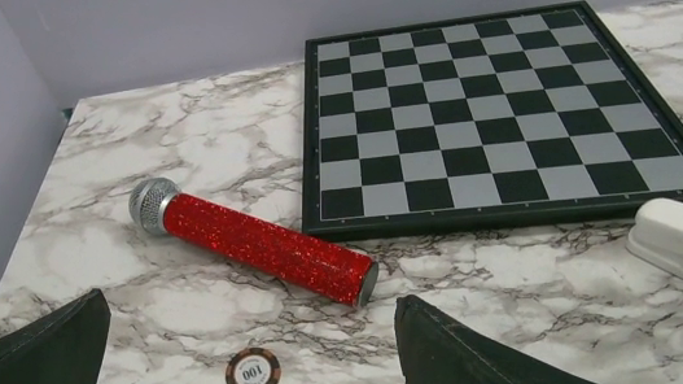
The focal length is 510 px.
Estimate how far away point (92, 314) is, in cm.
13.6
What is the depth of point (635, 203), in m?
0.373
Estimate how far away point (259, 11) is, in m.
0.594
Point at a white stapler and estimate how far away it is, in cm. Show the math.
Pixel: (655, 236)
Endpoints: (654, 200), (654, 265)
Apparent size = 265 - 200 = 65 px
Physical size ≈ 4.6 cm
Depth = focal length * physical size / apparent size = 510 * 4.6 / 65 = 36.1 cm
